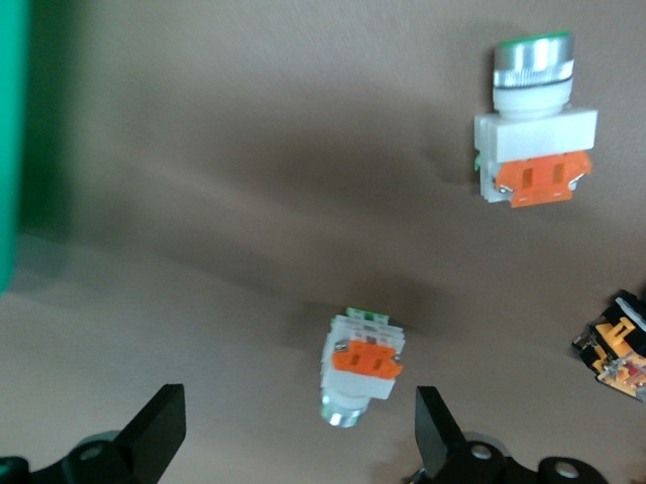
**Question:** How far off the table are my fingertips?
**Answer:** The drop is 5.9 cm.

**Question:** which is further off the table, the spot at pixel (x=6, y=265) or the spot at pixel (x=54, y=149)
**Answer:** It's the spot at pixel (x=6, y=265).

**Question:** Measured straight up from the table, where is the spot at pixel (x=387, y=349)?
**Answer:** It's 2.4 cm up.

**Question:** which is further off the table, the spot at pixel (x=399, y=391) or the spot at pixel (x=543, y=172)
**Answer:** It's the spot at pixel (x=543, y=172).

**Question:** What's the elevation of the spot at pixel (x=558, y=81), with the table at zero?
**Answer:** Its height is 2.1 cm.

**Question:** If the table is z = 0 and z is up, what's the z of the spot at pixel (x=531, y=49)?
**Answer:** Its height is 2.0 cm.

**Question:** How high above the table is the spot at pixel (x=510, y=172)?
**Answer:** It's 2.7 cm up.

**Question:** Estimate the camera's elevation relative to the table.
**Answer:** The camera is at 17.8 cm.

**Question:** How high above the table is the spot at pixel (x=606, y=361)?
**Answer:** It's 2.3 cm up.

